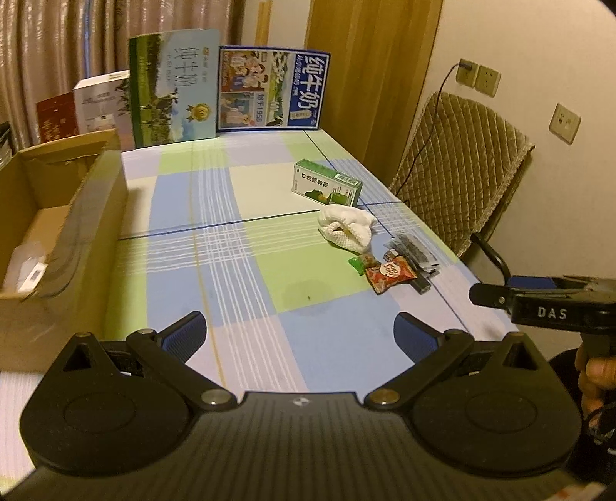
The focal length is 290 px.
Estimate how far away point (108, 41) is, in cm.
90.2
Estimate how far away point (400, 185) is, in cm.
103.1
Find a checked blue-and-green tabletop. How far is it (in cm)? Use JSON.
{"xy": [246, 278], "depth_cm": 35.3}
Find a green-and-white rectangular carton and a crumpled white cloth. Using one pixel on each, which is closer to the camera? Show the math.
Green-and-white rectangular carton: at (327, 188), depth ≈ 47.1 cm
Crumpled white cloth: at (347, 228), depth ≈ 39.6 cm
Depths: 39.6 < 47.1
Answer: crumpled white cloth
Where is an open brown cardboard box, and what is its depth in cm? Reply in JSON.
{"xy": [89, 216], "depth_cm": 25.0}
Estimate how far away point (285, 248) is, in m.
0.404
